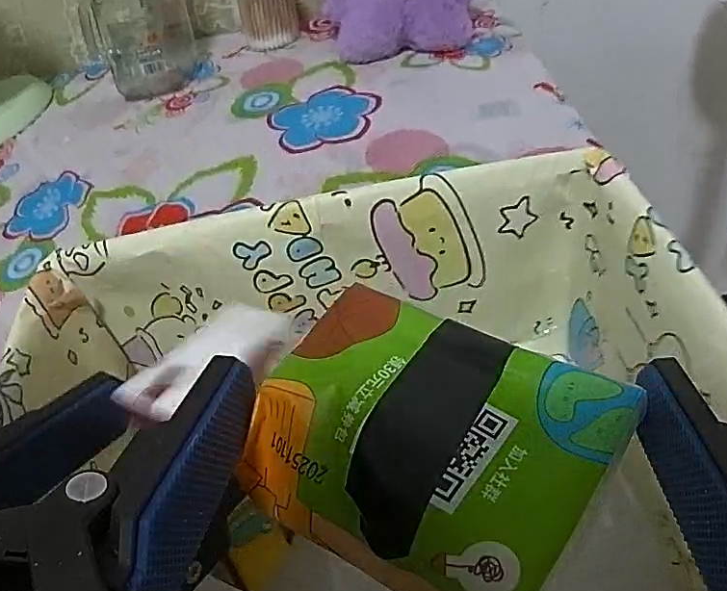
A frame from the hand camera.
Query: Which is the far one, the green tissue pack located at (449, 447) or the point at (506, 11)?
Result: The point at (506, 11).
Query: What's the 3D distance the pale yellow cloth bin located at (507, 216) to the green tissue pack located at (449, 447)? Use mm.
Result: 104 millimeters.
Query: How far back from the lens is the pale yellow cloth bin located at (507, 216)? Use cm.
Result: 18.7 centimeters.
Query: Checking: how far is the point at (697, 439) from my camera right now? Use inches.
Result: 3.3 inches.
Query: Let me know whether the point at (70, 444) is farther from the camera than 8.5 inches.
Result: Nope.
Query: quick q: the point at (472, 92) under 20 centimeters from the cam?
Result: Nope.
